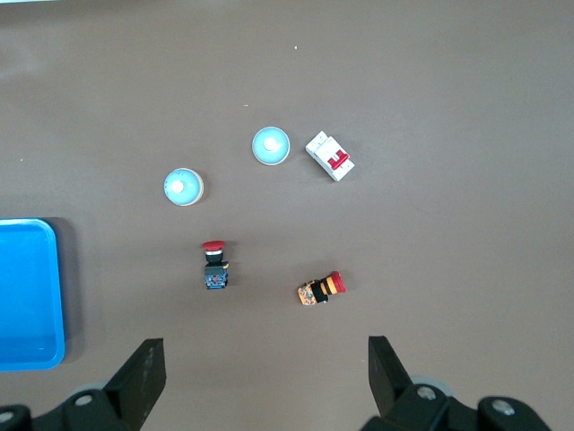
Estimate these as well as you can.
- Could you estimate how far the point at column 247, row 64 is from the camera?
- 0.586 m
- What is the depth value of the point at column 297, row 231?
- 0.605 m
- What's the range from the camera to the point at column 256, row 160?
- 0.597 m
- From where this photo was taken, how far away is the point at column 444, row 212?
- 0.599 m
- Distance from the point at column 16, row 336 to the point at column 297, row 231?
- 0.541 m
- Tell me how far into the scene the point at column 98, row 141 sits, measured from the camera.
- 0.598 m
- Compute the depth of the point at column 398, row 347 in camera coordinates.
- 0.616 m
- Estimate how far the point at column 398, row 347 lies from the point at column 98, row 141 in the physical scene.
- 0.641 m
